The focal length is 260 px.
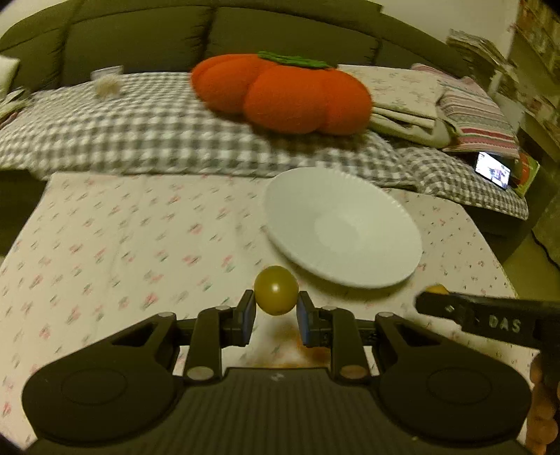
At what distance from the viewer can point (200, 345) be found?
74 millimetres

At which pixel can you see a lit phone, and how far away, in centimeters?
[492,170], 54.9 centimeters

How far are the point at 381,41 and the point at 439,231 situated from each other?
777 millimetres

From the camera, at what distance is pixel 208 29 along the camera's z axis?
655 millimetres

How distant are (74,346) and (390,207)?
427 mm

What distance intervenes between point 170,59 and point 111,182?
59.1 cm

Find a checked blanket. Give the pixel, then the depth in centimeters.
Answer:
[140, 130], 35.2 centimeters

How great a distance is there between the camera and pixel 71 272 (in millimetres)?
223

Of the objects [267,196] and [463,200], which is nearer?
[267,196]

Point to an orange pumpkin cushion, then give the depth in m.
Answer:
(284, 95), 0.350 m

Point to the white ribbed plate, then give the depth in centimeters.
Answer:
[350,210], 36.8 centimeters

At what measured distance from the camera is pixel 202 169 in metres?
0.372

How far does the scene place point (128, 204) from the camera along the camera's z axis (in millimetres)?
314

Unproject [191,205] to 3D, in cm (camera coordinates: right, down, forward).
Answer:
(-11.3, -3.9, 33.3)

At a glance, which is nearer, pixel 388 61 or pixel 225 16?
pixel 225 16

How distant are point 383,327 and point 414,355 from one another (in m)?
0.023

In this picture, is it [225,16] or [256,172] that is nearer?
[256,172]

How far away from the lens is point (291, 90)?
0.353 meters

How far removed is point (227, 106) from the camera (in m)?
0.380

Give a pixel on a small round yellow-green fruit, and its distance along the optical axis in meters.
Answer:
(275, 291), 0.149 meters

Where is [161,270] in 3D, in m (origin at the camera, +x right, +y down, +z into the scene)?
(-0.121, 0.037, 0.257)

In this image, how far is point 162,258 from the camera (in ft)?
0.875
